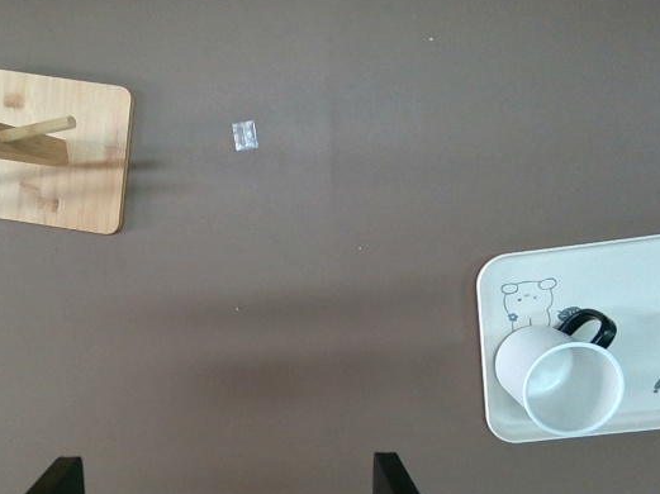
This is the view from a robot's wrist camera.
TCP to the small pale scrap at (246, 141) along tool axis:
37.8 centimetres
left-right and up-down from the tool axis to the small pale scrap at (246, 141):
0.7 centimetres left, 17.9 centimetres up
